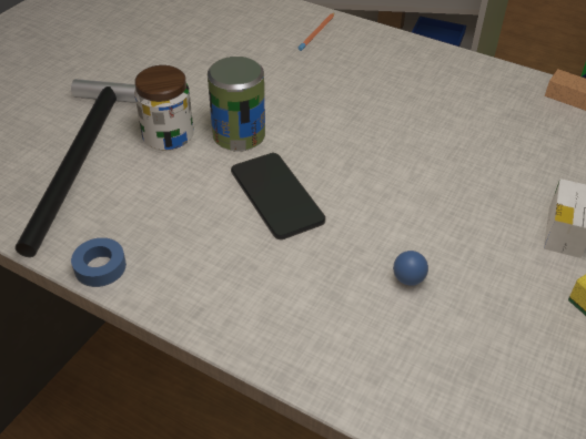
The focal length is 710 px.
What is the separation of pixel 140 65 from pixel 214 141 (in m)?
0.231

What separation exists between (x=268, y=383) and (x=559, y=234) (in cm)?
38.5

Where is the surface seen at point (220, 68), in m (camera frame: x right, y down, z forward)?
(-0.095, -0.197, 0.921)

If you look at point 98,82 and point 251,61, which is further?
point 98,82

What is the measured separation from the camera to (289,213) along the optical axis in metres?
0.880

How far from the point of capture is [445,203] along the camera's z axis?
907mm

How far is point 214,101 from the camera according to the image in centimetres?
92.3

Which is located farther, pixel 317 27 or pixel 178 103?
pixel 317 27

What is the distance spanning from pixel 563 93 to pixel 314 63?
381 mm

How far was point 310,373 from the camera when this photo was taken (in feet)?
2.398

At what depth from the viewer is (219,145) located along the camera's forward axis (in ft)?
3.198

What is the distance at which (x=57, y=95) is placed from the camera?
105.8 centimetres

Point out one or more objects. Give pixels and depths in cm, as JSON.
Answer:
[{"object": "box", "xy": [571, 218], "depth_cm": 81.9}]

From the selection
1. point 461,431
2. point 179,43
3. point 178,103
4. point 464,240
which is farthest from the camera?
point 179,43

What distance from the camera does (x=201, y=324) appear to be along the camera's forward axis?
772mm

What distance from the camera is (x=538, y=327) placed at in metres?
0.773

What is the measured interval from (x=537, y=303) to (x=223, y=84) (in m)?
0.461

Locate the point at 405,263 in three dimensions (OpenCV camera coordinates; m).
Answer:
(0.125, 0.049, 0.788)
